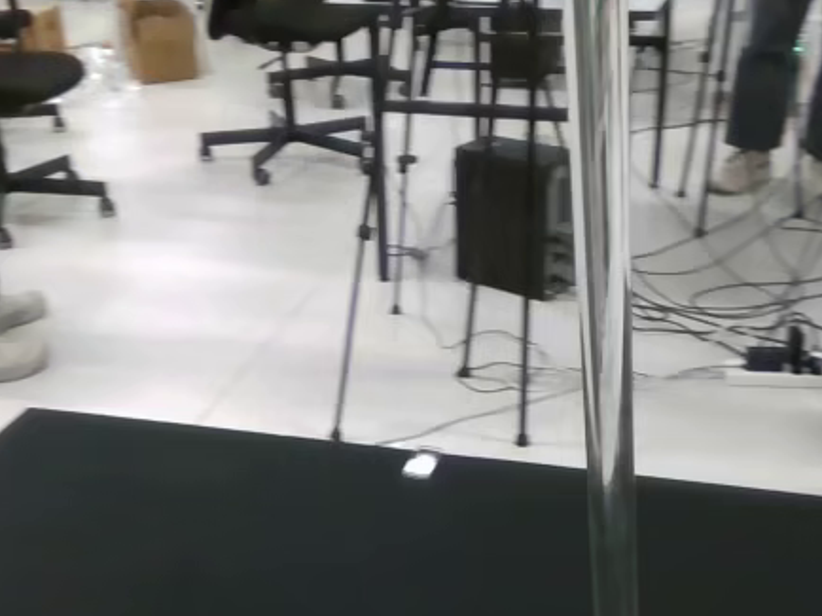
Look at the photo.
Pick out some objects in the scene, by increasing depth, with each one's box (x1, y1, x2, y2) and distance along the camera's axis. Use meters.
- silver metal clip: [402, 449, 439, 480]; 0.879 m
- black computer tower: [455, 138, 574, 299]; 2.908 m
- white shoe: [708, 150, 773, 195]; 3.810 m
- cardboard box: [21, 6, 66, 51]; 4.805 m

